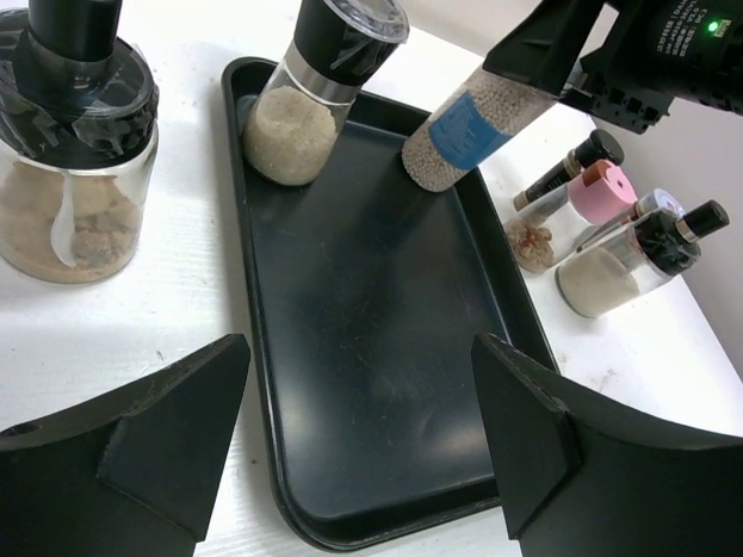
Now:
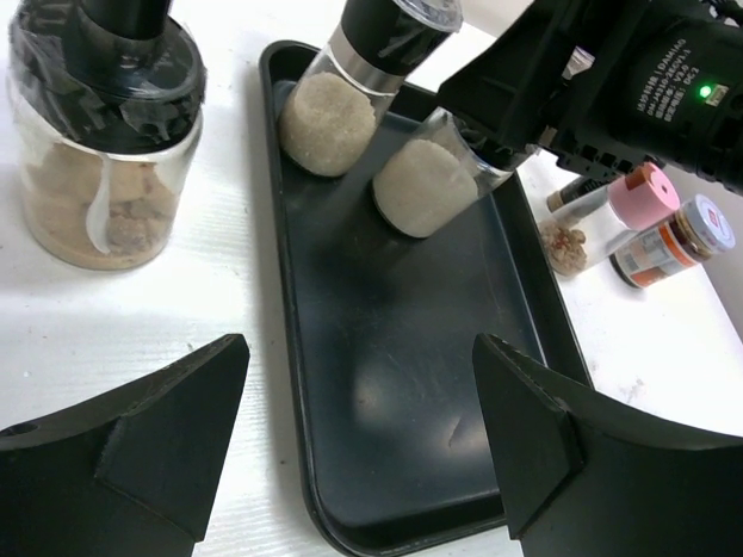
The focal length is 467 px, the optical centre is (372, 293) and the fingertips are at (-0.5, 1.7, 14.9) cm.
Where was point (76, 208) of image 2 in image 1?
[41, 224]
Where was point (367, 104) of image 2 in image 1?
[328, 114]
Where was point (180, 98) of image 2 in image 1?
[132, 114]
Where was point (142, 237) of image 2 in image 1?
[107, 250]
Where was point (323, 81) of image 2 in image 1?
[284, 94]
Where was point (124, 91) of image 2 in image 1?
[76, 110]
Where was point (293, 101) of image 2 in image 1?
[255, 115]
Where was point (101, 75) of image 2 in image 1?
[54, 96]
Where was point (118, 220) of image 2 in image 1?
[83, 234]
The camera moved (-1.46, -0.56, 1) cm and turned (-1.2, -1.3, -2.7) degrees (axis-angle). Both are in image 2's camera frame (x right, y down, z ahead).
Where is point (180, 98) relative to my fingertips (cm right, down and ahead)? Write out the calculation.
In image 1: (132, 114)
Lens distortion: small
With the camera's turn undone = (132, 114) rotated by (1.2, 1.3, 2.7) degrees = (152, 94)
Disparity in x = 152 - 180 = -28 px
Pixels from centre = 152 - 372 = -220 px
Depth = (focal length · move right - pixels from centre · move ahead) / disparity = (467 · (-1.46) - (-220) · 1) / (-28) = (-681.82 - (-220)) / (-28) = -461.82 / (-28) = 16.5 cm
Right of the camera ≈ -6.9 cm
Down from the camera ≈ -7.0 cm
Offset = (right, down, depth) - fingertips = (-6.9, -7.0, 16.5) - (-0.5, 1.7, 14.9) = (-6.4, -8.7, 1.6) cm
Would closing now pinch that exact spot? no
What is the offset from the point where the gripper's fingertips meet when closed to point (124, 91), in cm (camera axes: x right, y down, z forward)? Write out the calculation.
In image 1: (76, 110)
Lens distortion: small
With the camera's turn undone = (76, 110) rotated by (1.2, 1.3, 2.7) degrees = (97, 88)
Disparity in x = 97 - 124 = -27 px
Pixels from centre = 97 - 372 = -275 px
Depth = (focal length · move right - pixels from centre · move ahead) / disparity = (467 · (-1.46) - (-275) · 1) / (-27) = (-681.82 - (-275)) / (-27) = -406.82 / (-27) = 15.1 cm
Right of the camera = (x - centre x) · depth / focal length = (124 - 372) · 15.1 / 467 = -8.0 cm
Down from the camera = (y - centre y) · depth / focal length = (91 - 293) · 15.1 / 467 = -6.5 cm
Offset = (right, down, depth) - fingertips = (-8.0, -6.5, 15.1) - (-0.5, 1.7, 14.9) = (-7.5, -8.2, 0.2) cm
Would closing now pinch that exact spot? no
